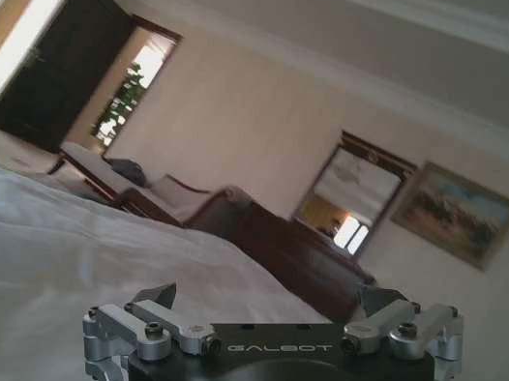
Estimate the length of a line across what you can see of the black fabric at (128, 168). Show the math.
Physical span ~ 40.1 cm
Edge pixels: (112, 158), (146, 180)
Apparent span = sqrt((146 - 112)**2 + (180 - 158)**2) = 40 px
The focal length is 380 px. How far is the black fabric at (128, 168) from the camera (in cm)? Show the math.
Depth = focal length * physical span / apparent span = 380 * 40.1 / 40 = 380.9 cm
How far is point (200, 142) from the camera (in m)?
4.071
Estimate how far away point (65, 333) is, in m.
0.364
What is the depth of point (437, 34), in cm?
253.4
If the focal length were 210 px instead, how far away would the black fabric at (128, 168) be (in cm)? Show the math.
Depth = focal length * physical span / apparent span = 210 * 40.1 / 40 = 210.5 cm
